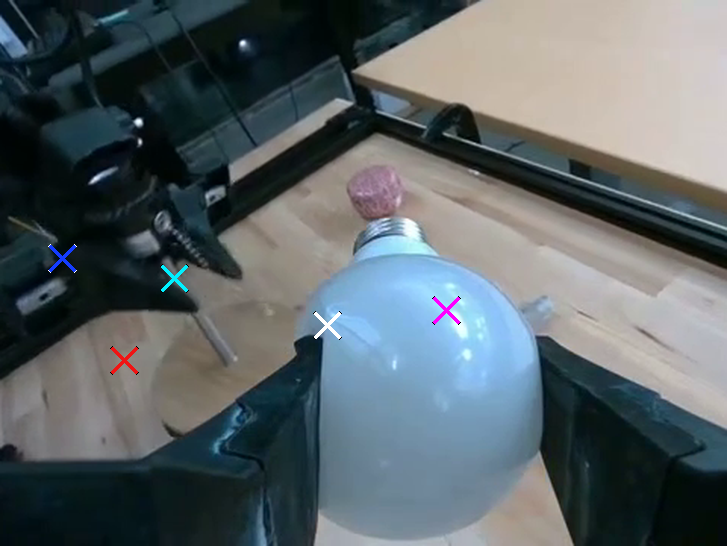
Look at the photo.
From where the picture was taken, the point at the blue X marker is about 32.0 centimeters away.
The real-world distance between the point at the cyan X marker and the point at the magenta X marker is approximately 27.4 centimeters.
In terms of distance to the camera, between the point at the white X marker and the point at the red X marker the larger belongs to the point at the red X marker.
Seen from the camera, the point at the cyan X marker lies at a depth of 33.4 centimeters.
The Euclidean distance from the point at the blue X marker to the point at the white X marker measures 28.5 centimeters.
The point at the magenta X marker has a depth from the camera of 9.9 centimeters.
